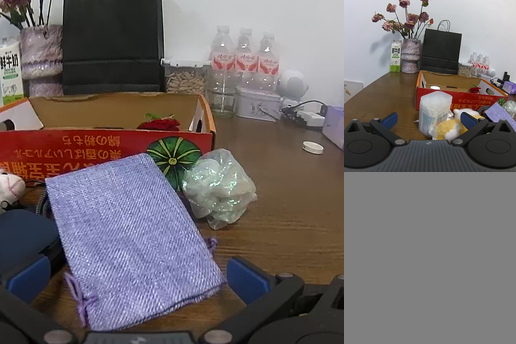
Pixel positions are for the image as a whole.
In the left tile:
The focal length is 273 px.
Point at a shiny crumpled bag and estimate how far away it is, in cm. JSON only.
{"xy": [219, 186], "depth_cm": 20.8}
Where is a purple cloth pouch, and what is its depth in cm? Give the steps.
Position in the image: (132, 240)
Opposite edges: (66, 259), (194, 223)
Span in the image = sqrt((194 - 66)**2 + (259 - 223)**2) = 133 px
Actual span ~ 9.3 cm
Depth = focal length * actual span / span in the image = 273 * 9.3 / 133 = 19.1 cm
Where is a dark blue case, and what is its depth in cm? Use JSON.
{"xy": [0, 247], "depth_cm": 16.3}
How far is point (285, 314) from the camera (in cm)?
7.1
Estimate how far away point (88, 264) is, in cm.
16.7
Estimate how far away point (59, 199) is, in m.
0.211
